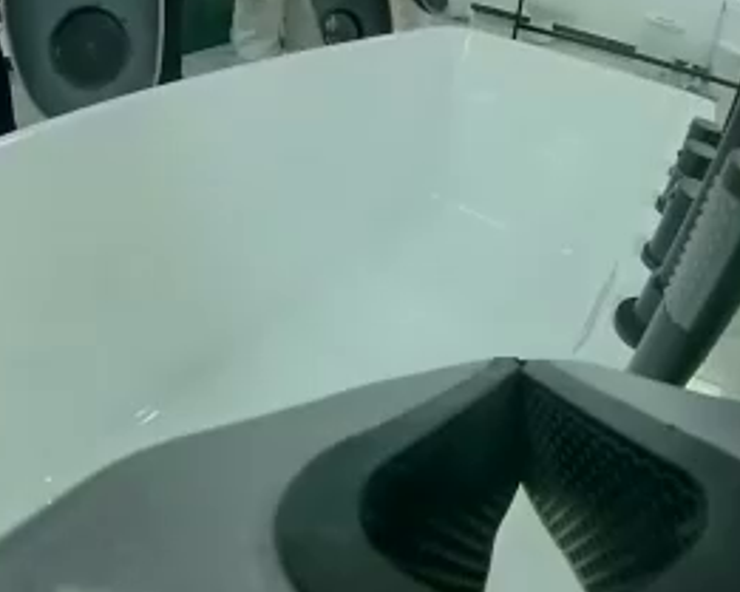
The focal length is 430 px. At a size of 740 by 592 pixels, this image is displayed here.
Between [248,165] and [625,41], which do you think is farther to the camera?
[625,41]

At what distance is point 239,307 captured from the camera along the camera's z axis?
798 mm

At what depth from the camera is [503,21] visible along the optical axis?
325.5cm

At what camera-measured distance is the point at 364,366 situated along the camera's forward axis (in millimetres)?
815

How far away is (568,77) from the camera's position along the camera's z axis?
80.0 cm

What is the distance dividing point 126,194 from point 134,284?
0.452 ft

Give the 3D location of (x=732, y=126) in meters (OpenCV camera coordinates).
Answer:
(0.189, -0.080, 0.159)

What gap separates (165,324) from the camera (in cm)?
72.7

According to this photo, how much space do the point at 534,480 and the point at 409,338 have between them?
74.4 centimetres

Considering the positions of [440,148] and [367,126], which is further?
[440,148]

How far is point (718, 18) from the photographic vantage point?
206.4cm

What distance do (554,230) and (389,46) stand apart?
58.7 cm

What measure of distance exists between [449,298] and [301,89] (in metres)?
0.503

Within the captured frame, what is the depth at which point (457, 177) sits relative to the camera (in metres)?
1.062

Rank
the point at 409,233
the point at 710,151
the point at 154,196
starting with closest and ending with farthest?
the point at 710,151 < the point at 154,196 < the point at 409,233

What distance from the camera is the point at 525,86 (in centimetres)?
86.7

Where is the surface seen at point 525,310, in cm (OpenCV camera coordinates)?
(31.7, 4.0, 87.1)

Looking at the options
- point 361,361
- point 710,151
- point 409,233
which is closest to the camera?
point 710,151

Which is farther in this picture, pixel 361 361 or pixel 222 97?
pixel 361 361

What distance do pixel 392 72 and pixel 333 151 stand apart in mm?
224

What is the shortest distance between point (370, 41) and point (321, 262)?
18.26 inches

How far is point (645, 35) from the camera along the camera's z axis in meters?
2.337

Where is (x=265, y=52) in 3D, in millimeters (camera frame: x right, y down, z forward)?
(-395, -779, 1321)
